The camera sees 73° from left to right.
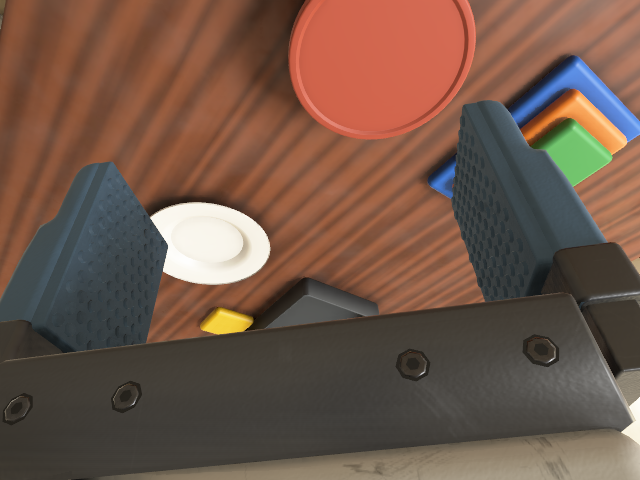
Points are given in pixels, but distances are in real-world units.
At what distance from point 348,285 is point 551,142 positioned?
30.1 cm

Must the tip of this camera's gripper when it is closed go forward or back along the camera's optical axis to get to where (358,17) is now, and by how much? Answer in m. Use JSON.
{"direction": "forward", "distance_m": 0.138}

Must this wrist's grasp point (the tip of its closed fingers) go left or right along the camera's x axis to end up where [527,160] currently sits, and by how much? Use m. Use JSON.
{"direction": "right", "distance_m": 0.052}

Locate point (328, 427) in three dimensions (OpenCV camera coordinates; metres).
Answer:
(0.001, 0.025, 0.058)

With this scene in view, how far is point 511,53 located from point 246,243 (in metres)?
0.314

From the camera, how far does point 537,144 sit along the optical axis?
0.367 metres

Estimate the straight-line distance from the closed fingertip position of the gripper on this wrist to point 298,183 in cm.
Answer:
30.7

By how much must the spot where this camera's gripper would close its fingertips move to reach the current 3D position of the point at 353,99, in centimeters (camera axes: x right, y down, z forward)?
(3.2, -8.4, 18.2)

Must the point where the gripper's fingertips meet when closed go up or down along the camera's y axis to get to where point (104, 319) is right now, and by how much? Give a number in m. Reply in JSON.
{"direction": "down", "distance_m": 0.036}

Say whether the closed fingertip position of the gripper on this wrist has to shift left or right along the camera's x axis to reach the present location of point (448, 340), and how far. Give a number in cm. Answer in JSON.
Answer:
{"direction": "right", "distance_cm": 2.6}

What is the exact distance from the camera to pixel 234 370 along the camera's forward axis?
0.066 m

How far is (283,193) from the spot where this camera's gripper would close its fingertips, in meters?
0.317

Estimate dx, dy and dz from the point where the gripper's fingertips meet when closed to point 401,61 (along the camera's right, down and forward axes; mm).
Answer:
(62, -103, 162)

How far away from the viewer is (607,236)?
20.64 inches

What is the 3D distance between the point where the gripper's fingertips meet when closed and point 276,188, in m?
0.312

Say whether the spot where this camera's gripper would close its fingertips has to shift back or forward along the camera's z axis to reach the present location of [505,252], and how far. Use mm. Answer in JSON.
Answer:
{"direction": "back", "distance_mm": 38}

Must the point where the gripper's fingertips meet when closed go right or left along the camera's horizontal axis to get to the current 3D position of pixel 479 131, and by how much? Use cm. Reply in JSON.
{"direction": "right", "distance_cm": 4.6}

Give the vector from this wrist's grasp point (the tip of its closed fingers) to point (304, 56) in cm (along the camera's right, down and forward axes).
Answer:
(-0.3, -10.4, 15.6)

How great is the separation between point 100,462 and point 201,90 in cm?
33.6

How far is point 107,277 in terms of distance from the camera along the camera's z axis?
0.110m
